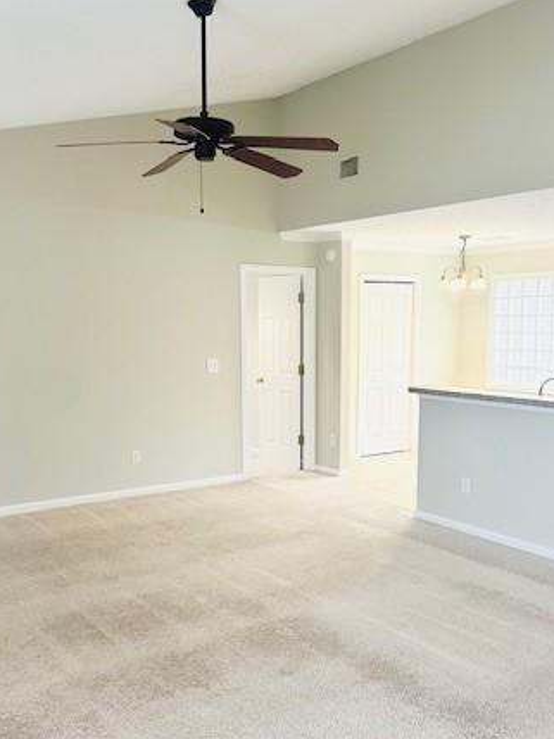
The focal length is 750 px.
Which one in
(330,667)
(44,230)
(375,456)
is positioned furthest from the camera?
(375,456)

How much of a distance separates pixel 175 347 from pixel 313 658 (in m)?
3.99

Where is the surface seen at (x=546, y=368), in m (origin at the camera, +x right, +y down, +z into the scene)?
(3.02, -0.01, 8.31)

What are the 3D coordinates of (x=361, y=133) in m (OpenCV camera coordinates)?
(0.69, -1.89, 6.22)

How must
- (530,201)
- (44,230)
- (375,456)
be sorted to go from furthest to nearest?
(375,456), (44,230), (530,201)

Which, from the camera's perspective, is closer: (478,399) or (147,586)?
(147,586)

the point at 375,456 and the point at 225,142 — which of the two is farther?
the point at 375,456

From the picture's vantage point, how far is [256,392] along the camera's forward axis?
320 inches

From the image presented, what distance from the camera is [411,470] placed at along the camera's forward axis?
7.87 meters

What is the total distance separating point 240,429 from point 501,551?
312 cm

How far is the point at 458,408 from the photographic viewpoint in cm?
567

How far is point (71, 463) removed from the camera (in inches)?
255

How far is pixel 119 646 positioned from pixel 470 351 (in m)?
6.59

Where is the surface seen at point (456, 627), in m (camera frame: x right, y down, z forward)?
(0.94, 1.36, 3.80)

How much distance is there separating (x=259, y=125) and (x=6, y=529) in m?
4.28

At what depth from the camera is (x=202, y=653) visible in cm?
356

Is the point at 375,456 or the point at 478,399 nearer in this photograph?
the point at 478,399

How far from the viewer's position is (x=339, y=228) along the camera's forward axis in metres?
6.98

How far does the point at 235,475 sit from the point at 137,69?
389 cm

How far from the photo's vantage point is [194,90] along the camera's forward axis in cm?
593

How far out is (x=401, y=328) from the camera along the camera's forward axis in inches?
349

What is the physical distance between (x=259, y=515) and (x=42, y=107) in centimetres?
342

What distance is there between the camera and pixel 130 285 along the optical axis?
22.0 ft
